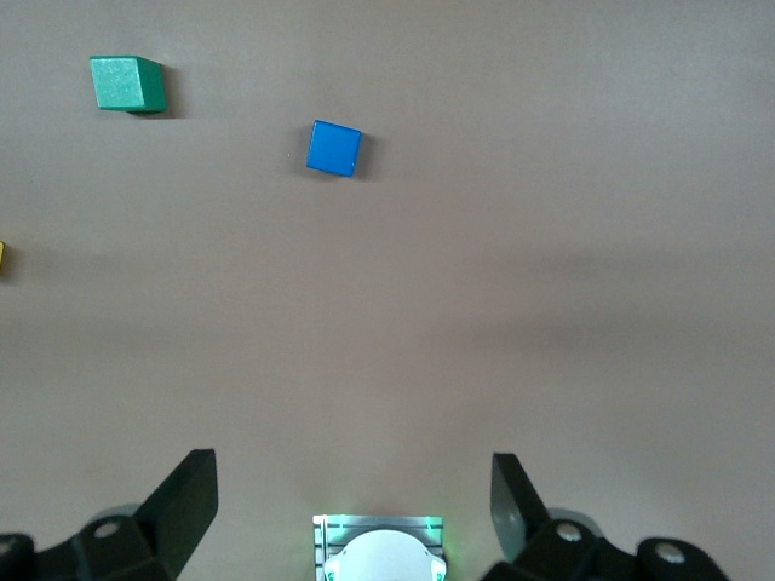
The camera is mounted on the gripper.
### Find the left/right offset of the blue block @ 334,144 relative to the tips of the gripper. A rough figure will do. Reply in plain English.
The TCP must translate sideways to align with the blue block @ 334,144, by 4 centimetres to the left.

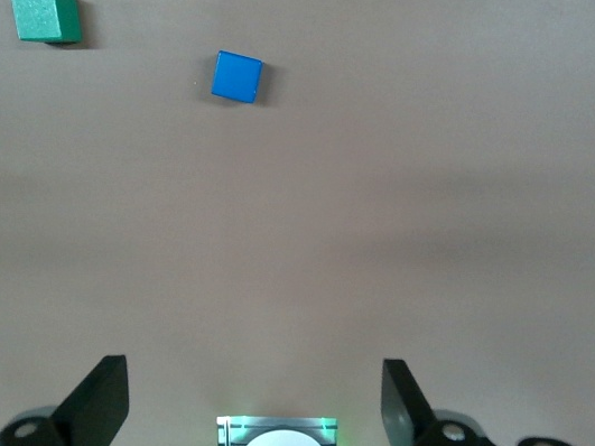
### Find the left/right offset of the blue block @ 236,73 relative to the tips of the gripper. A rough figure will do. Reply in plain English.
The TCP must translate sideways to align with the blue block @ 236,73, by 4 centimetres to the left.

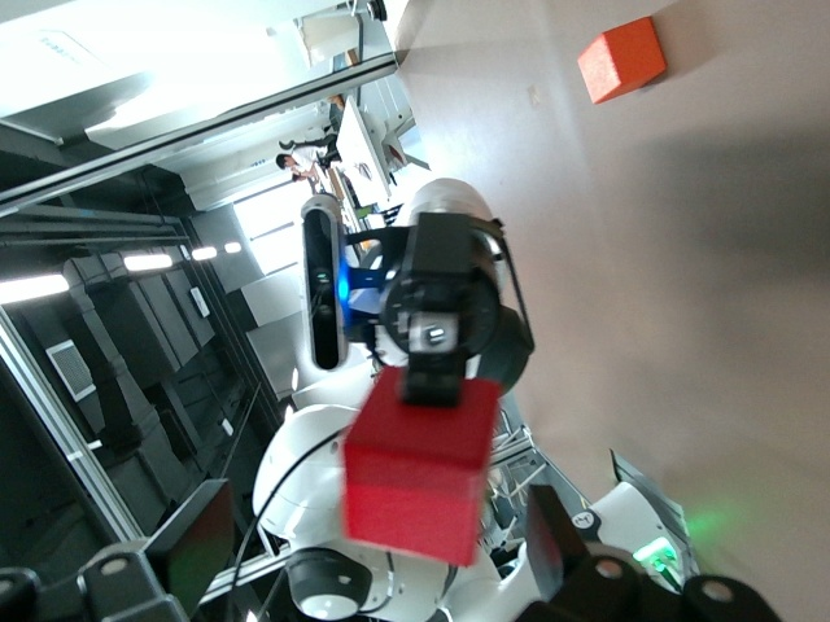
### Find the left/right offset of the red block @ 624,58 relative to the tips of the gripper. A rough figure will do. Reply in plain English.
The TCP must translate sideways to align with the red block @ 624,58, by 20 centimetres to the right.

